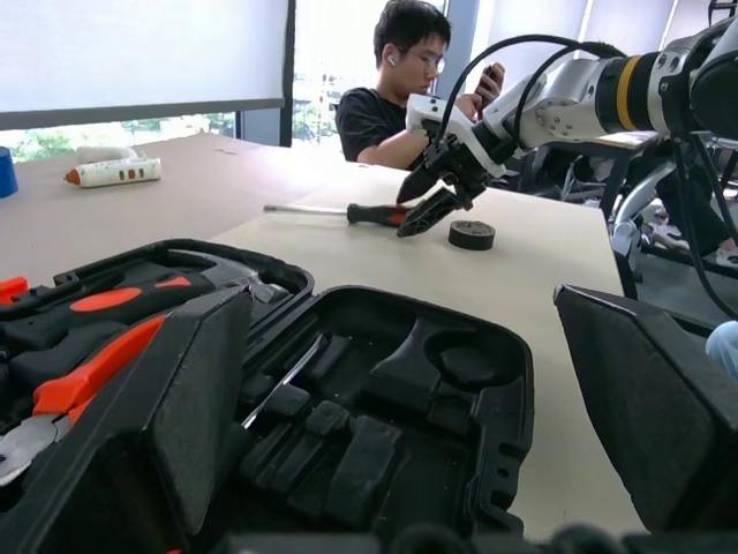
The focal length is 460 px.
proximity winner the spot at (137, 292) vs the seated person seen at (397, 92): spot at (137, 292)
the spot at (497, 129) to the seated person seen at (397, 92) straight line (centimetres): 83.4
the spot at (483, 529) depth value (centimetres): 16.6
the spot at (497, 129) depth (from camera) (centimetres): 43.6
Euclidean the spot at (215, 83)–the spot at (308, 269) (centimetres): 97.1
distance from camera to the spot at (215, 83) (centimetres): 116.2
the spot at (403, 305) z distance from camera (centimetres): 30.7
